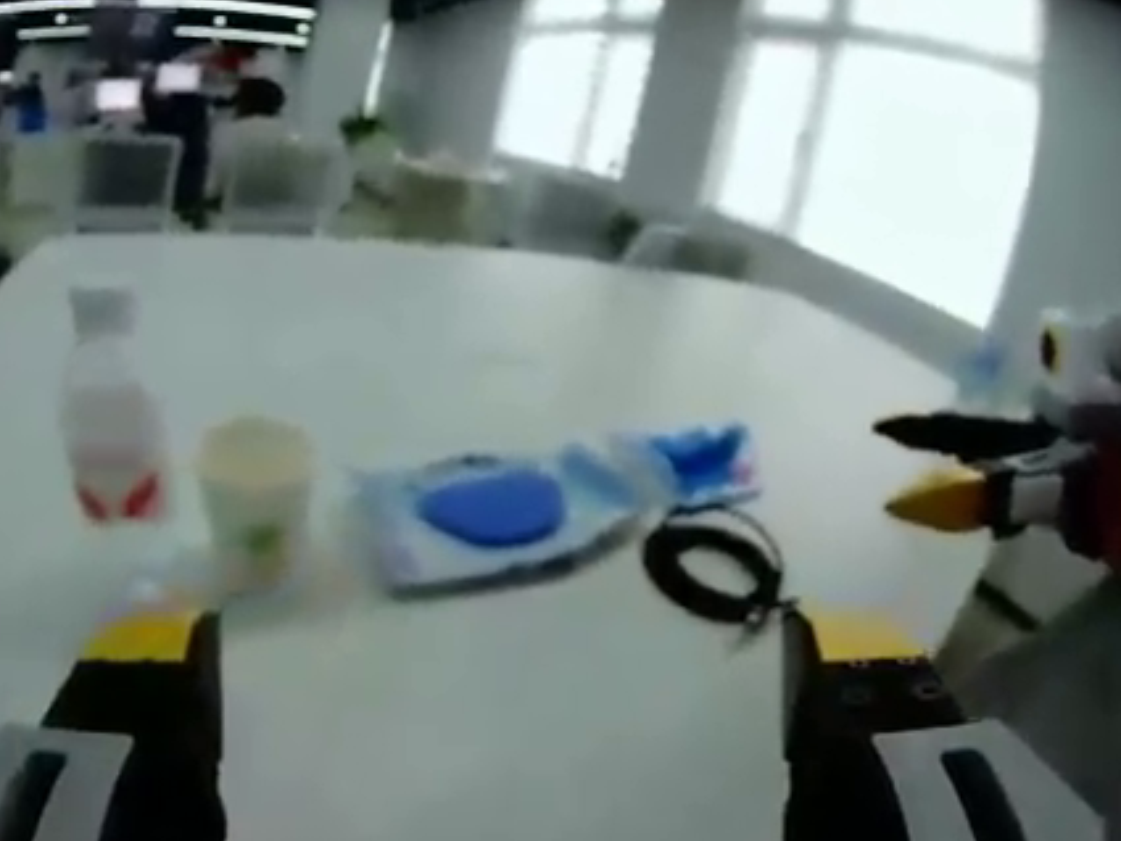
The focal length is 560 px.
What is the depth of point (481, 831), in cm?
18.5
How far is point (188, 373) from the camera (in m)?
0.489
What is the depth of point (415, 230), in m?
3.615
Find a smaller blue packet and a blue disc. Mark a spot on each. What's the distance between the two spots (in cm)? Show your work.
Smaller blue packet: at (692, 460), depth ≈ 49.2 cm
Blue disc: at (491, 510), depth ≈ 39.0 cm
Difference in the image plane ≈ 18.5 cm
Depth difference = 49.2 − 39.0 = 10.2 cm
Distance = √(difference in the image plane² + depth difference²) = √(18.5² + 10.2²) = 21.1 cm
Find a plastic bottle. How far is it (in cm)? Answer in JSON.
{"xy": [112, 409], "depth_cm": 20.5}
